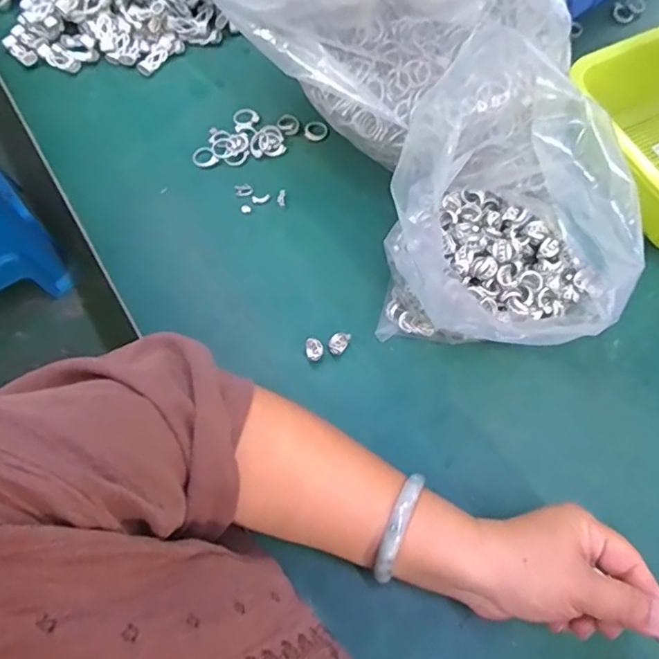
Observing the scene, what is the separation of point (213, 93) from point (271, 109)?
2.62 inches

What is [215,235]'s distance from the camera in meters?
0.482

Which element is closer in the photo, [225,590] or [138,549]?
[138,549]

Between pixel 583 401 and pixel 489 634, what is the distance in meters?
0.183

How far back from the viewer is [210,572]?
272 mm

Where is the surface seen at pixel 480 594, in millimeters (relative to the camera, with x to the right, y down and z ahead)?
(85, 149, 308)

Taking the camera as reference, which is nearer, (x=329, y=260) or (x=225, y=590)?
(x=225, y=590)

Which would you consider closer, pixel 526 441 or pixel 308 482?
pixel 308 482

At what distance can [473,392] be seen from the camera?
422 mm

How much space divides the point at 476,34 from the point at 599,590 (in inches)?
14.77

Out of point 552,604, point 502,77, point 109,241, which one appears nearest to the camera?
point 552,604

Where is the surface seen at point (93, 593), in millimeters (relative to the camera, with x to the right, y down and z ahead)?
(-87, 97, 201)

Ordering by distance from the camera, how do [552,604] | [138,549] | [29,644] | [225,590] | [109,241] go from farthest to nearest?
[109,241] → [552,604] → [225,590] → [138,549] → [29,644]

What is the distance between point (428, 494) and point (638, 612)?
0.125 m

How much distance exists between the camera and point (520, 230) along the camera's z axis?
410 mm

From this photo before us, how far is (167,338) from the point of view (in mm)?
350

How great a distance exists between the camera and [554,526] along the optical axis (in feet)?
1.037

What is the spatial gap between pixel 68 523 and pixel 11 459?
0.104 ft

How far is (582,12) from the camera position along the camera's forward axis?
0.588m

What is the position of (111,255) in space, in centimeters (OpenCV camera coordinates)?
(-18.3, -6.3, 45.9)

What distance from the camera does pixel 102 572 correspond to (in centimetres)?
20.7

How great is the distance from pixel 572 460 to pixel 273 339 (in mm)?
245

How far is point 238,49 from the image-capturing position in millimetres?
580
